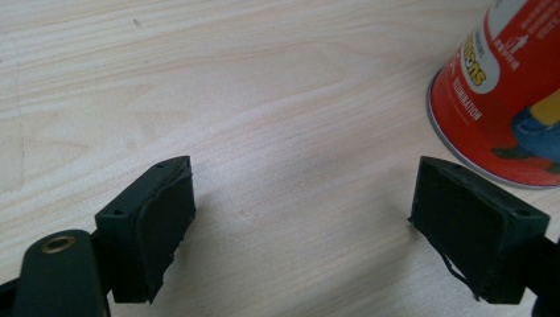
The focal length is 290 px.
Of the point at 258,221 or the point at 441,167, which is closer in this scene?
the point at 441,167

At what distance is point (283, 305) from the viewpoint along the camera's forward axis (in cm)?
9.1

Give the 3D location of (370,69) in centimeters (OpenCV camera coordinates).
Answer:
(4.3, -4.3, 13.8)

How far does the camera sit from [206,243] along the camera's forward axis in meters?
0.099

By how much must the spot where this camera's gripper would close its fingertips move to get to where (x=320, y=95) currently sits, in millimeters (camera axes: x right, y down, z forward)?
(8, -36, 16)

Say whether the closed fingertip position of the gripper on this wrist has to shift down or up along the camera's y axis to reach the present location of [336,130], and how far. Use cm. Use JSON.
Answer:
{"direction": "up", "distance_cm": 2.0}

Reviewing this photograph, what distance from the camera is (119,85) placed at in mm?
129

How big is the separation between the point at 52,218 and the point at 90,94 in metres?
0.056

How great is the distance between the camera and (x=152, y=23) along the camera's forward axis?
148 millimetres

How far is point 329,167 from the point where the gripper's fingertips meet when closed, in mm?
11

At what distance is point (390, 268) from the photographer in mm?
97

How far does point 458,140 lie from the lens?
113 millimetres

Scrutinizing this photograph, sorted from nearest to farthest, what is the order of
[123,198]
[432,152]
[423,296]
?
1. [123,198]
2. [423,296]
3. [432,152]

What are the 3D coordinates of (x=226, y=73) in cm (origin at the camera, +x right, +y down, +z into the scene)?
(-2.5, -4.0, 13.4)

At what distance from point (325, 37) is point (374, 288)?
117 mm

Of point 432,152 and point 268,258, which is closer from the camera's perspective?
point 268,258

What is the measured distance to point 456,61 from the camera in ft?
0.367

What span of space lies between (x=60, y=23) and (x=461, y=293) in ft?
0.703

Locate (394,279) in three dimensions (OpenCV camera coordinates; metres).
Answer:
(0.038, 0.041, 0.096)

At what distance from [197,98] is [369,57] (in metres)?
0.085

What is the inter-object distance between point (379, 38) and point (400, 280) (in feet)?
0.379

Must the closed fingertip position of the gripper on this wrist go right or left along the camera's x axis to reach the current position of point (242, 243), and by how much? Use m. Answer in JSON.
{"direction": "left", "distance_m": 0.023}

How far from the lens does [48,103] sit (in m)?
0.123

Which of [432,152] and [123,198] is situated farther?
[432,152]

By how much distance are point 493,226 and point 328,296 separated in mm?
53

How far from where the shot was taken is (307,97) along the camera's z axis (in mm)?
129

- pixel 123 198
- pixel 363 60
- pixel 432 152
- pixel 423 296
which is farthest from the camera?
pixel 363 60
